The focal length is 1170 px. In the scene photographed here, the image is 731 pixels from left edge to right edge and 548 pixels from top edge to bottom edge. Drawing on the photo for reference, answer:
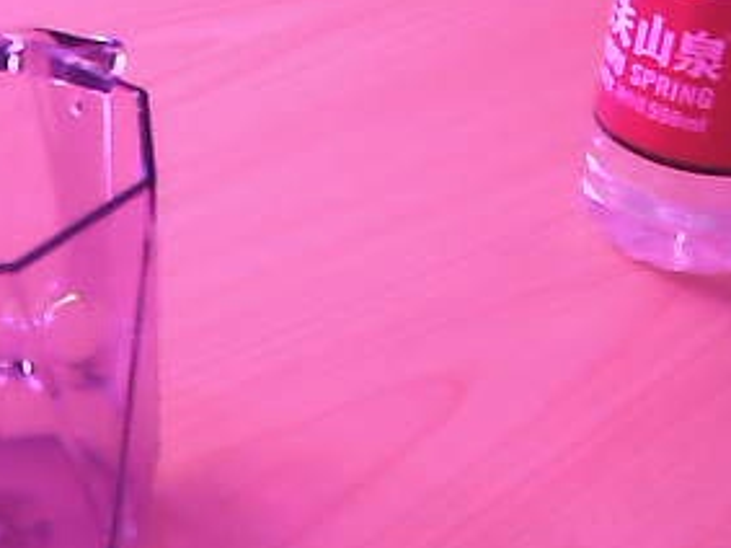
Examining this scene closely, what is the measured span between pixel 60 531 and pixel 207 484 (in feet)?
0.189

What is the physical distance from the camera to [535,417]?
0.305 meters

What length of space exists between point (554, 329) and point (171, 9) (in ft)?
0.785

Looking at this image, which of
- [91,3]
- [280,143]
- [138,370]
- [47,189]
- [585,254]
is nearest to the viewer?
[138,370]

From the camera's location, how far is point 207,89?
43.2 centimetres

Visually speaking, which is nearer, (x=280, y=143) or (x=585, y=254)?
(x=585, y=254)

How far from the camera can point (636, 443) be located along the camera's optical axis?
301mm

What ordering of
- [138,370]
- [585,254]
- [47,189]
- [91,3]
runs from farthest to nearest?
[91,3] → [585,254] → [47,189] → [138,370]

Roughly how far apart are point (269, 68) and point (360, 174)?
0.080 meters

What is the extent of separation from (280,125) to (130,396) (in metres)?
0.209

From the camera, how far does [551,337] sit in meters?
0.331

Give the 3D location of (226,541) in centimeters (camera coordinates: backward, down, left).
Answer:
(-26.7, 6.0, 3.2)

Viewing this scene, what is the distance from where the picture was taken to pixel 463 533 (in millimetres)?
274

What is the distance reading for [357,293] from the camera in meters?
0.340

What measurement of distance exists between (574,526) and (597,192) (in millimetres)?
118

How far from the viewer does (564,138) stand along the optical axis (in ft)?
1.372

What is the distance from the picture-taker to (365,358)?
319mm

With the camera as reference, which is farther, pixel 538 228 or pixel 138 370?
pixel 538 228

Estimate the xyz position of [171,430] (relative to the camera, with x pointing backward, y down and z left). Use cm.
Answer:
(-29.3, 3.9, 4.9)

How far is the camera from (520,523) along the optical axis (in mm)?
277

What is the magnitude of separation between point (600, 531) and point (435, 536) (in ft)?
0.126

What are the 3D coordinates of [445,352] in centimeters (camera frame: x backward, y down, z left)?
(-32.3, 2.1, -2.2)
